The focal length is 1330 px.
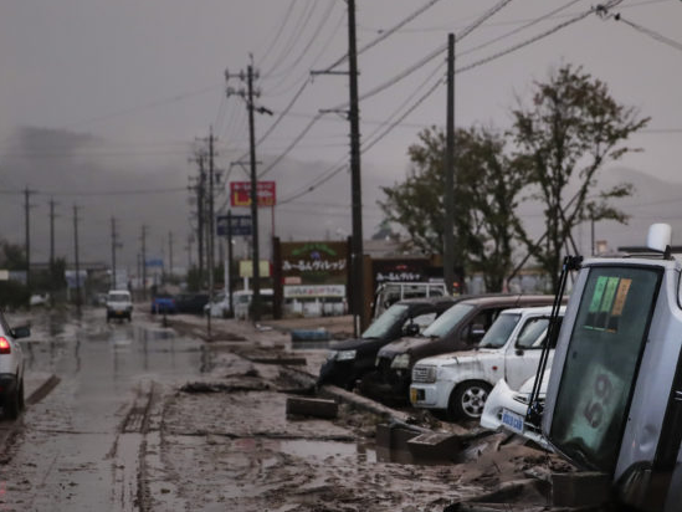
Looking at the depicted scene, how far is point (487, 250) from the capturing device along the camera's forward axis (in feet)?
164

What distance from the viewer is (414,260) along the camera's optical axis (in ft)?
222

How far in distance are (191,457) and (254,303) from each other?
58059 millimetres

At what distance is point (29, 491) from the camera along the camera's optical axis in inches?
474

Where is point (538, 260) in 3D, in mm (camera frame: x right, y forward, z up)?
(6455, 43151, -137)

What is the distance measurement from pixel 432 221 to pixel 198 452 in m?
41.4

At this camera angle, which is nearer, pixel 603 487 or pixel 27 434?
pixel 603 487

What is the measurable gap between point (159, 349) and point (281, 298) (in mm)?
38734

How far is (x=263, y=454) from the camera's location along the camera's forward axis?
14.6 metres

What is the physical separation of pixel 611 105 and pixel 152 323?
43.2 meters

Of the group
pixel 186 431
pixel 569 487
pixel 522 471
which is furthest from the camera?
pixel 186 431

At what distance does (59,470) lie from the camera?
531 inches

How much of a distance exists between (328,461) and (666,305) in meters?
5.73

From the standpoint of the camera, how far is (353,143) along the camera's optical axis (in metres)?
40.7

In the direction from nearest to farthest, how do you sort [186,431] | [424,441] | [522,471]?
[522,471], [424,441], [186,431]

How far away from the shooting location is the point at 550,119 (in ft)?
135

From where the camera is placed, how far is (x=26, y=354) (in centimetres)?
3940

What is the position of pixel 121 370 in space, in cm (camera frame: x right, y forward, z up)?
(-499, 3064, -262)

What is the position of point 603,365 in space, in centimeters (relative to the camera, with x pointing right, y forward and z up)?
(191, 956, -80)

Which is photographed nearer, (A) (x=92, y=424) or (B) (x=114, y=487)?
(B) (x=114, y=487)

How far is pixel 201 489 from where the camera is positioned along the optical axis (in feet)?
39.5

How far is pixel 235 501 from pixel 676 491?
399cm

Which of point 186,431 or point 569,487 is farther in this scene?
point 186,431
